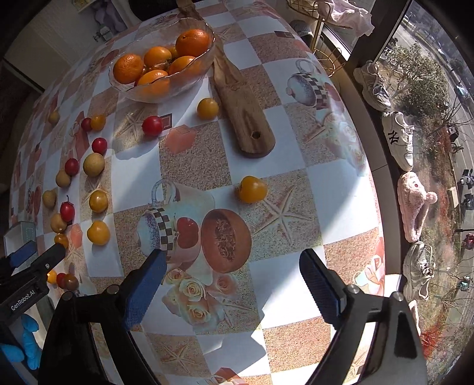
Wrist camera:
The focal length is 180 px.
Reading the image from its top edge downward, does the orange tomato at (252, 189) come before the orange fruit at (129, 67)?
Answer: No.
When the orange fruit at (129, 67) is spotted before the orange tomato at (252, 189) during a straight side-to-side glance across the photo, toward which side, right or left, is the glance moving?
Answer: Right.
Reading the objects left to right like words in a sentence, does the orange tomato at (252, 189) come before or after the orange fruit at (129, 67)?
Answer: After.
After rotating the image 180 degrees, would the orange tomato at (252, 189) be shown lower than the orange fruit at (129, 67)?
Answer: No.
